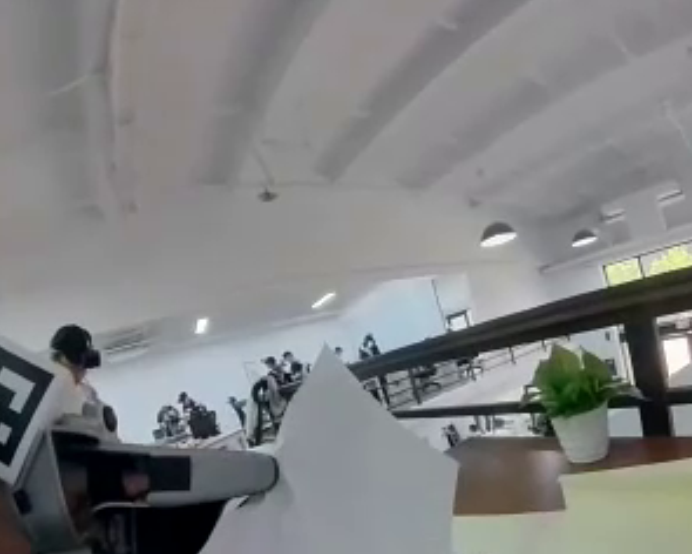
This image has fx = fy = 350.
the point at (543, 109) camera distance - 3.7 m
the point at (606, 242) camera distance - 5.1 m
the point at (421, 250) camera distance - 5.1 m
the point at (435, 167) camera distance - 4.7 m
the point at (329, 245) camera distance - 4.7 m
